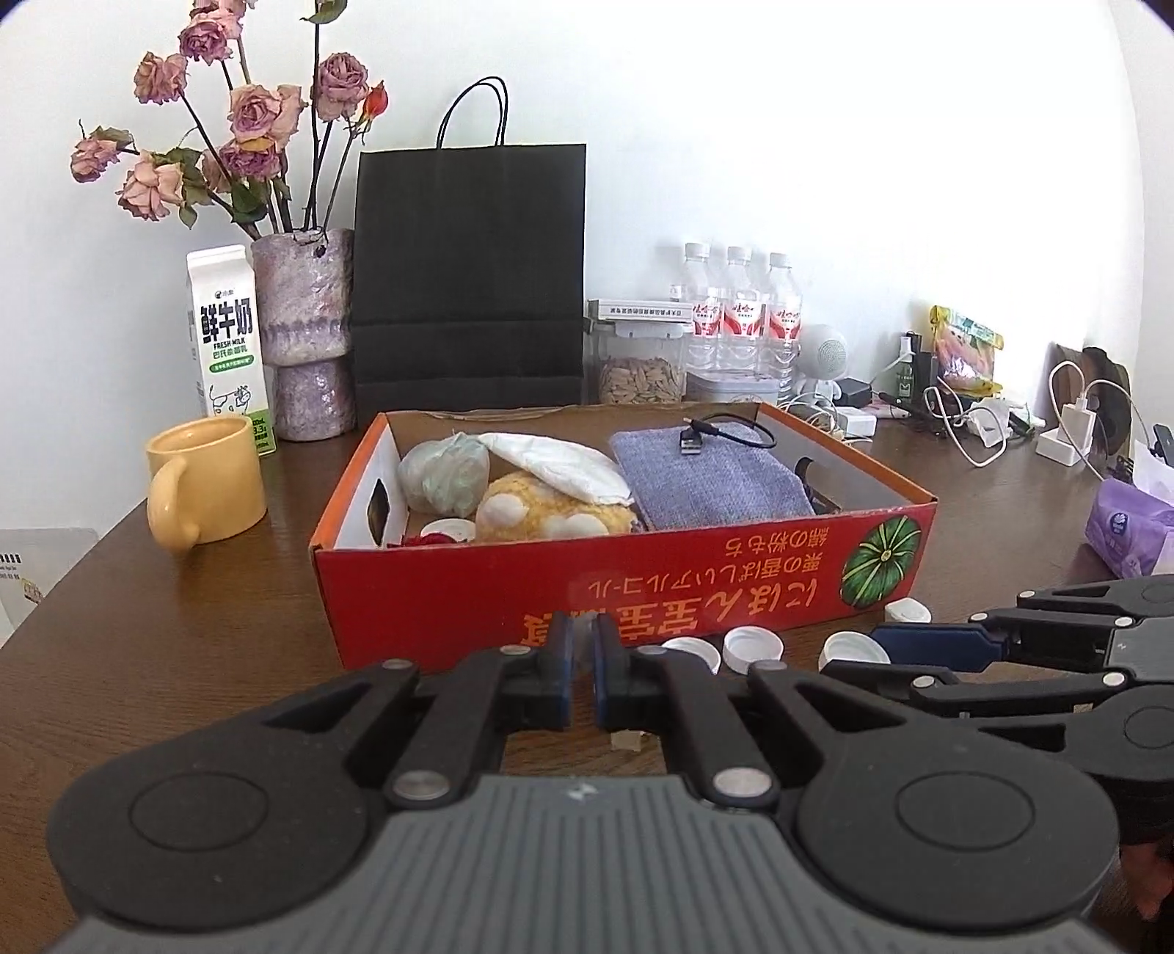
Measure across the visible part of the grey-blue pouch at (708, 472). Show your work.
Actual span ≈ 9.5 cm
Edges: (626, 481), (783, 464)
Span in pixels = √((783 - 626)² + (481 - 464)²) = 158 px
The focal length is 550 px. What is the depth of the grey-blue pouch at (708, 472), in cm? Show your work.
Depth = focal length · actual span / span in pixels = 550 · 9.5 / 158 = 33.1 cm
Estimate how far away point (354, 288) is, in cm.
52.5
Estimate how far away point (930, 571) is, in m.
0.331
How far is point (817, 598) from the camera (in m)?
0.271
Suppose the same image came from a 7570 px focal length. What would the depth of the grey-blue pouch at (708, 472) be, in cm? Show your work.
Depth = focal length · actual span / span in pixels = 7570 · 9.5 / 158 = 455.2 cm
